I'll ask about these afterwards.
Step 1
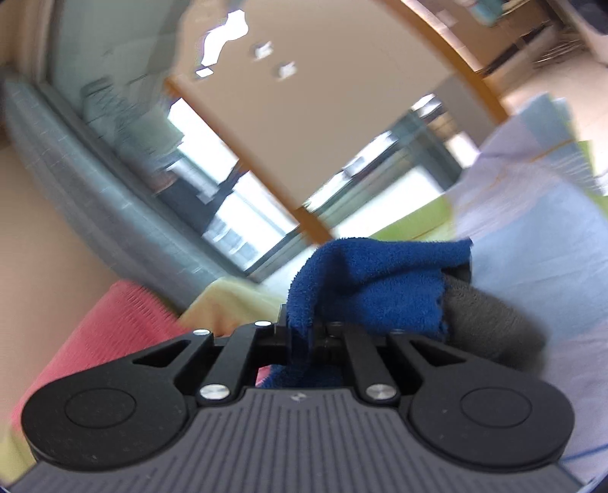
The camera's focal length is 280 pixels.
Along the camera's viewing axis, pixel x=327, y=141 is 40 cm out.
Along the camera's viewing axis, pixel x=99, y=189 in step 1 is 90 cm out.
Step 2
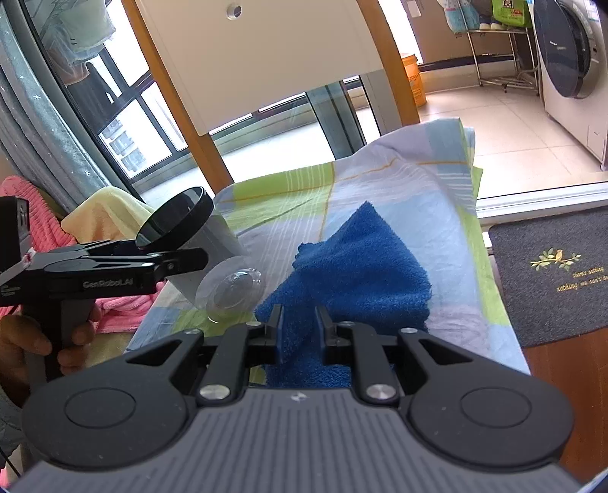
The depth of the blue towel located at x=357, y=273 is 21 cm.
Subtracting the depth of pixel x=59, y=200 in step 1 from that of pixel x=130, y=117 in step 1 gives 69 cm.
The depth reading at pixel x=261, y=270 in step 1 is 348 cm.
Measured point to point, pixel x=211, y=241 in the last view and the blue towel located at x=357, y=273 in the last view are 13 cm apart.
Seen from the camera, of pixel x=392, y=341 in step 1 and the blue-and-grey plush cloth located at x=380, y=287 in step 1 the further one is the blue-and-grey plush cloth located at x=380, y=287 in step 1.
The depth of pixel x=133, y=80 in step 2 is 211 cm.
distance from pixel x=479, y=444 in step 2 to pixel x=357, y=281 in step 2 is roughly 18 cm
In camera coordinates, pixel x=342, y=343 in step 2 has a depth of 9 cm.
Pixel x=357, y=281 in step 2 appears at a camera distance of 21 cm.
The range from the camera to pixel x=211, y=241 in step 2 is 25 cm.
